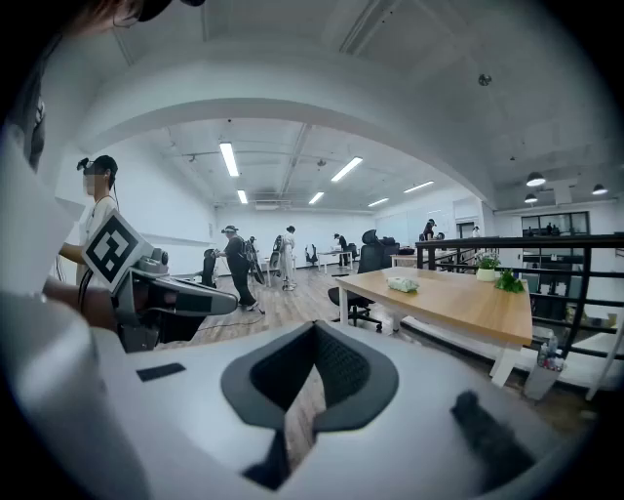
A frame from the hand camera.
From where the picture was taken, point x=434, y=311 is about 467 millimetres away.
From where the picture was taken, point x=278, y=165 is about 3853 millimetres away.
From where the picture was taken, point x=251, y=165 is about 3627 millimetres away.
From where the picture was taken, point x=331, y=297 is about 1702 millimetres away.
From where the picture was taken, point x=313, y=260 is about 6449 millimetres away.
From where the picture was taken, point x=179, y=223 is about 2909 millimetres away.
